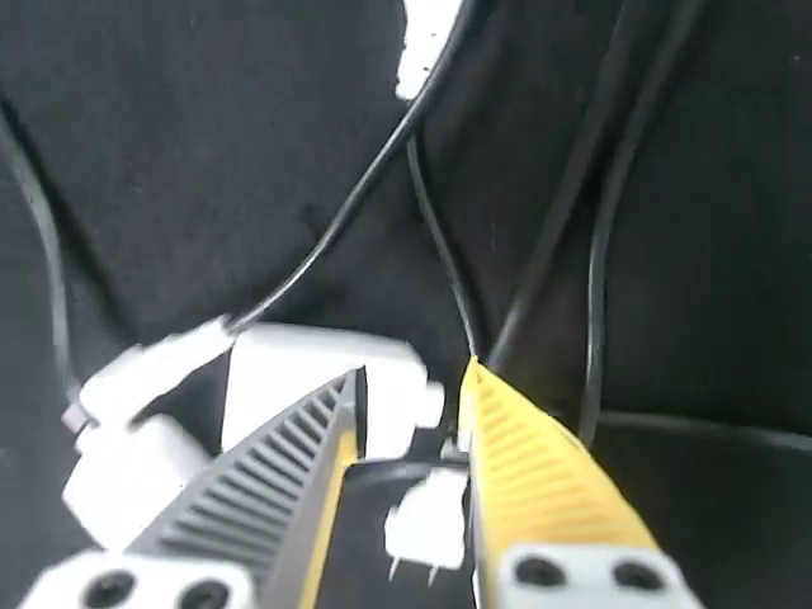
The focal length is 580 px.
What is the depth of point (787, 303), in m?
0.160
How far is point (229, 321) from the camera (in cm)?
15.1
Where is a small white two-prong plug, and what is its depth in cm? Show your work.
Location: (425, 530)
Edges: (423, 564), (427, 476)
Size in pixels = √((427 − 423)² + (564 − 476)²) = 88 px
Real size ≈ 2.7 cm
Distance from the camera = focal length × real size / size in pixels = 580 × 2.7 / 88 = 17.8 cm
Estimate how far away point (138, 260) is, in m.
0.154
